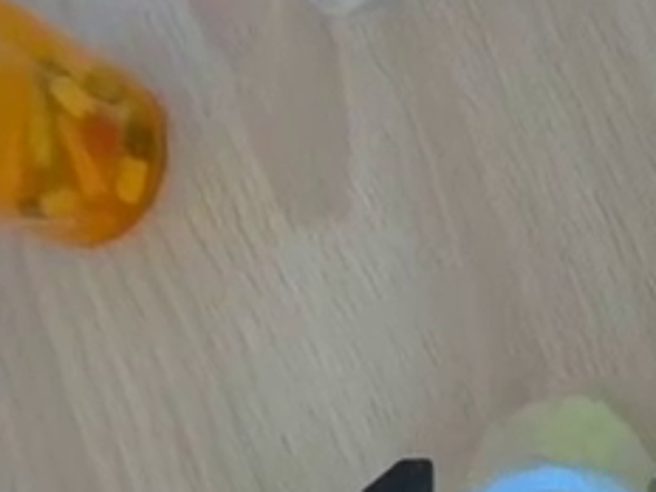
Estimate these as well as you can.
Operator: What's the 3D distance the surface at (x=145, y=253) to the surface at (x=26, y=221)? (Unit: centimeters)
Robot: approximately 2.4 cm
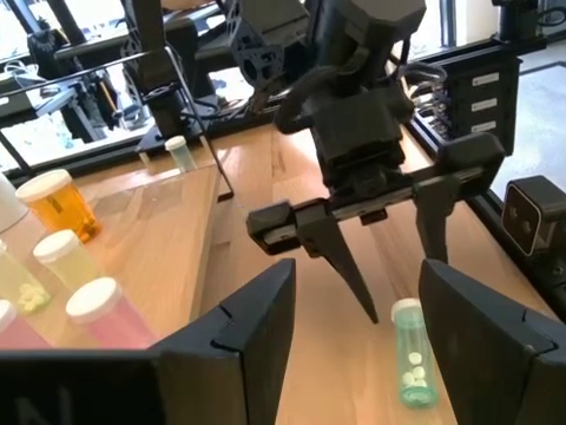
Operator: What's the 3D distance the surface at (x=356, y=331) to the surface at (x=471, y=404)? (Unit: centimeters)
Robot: approximately 20.1 cm
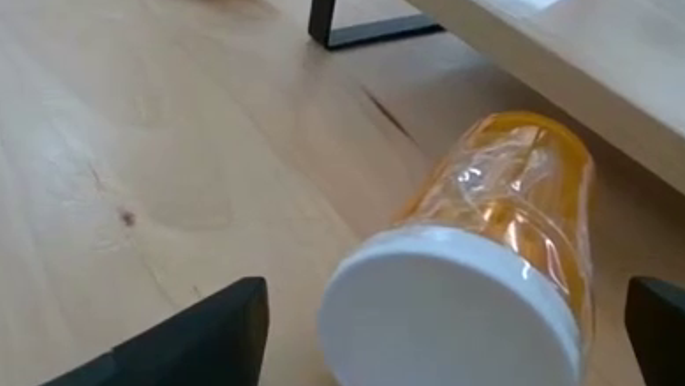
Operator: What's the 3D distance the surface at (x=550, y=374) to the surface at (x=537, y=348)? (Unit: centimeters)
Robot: approximately 0.5 cm
